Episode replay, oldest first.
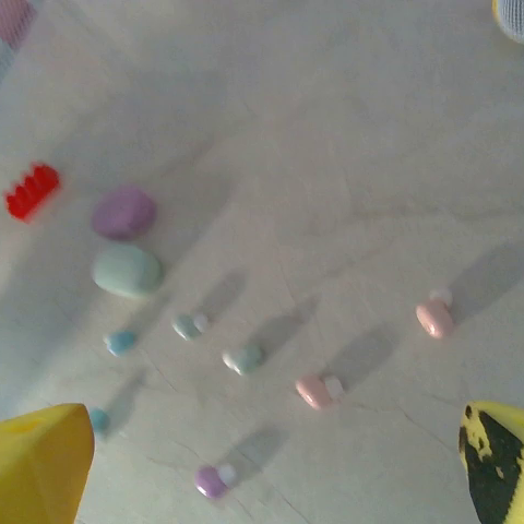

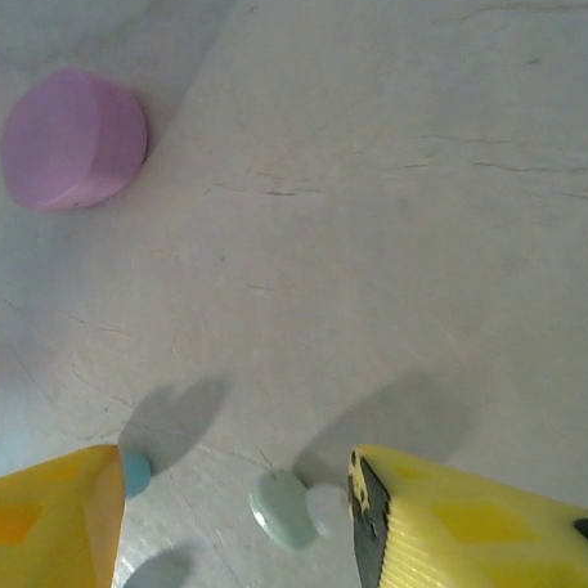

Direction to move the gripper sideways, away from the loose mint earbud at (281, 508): left.
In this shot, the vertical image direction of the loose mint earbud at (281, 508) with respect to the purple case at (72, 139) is down.
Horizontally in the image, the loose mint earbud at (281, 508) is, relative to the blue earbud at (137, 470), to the right.
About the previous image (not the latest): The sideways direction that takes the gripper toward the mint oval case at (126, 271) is left.
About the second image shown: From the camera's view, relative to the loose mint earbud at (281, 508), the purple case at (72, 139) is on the left.
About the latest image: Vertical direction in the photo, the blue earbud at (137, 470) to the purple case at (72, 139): up.
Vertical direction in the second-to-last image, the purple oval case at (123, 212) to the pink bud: down.
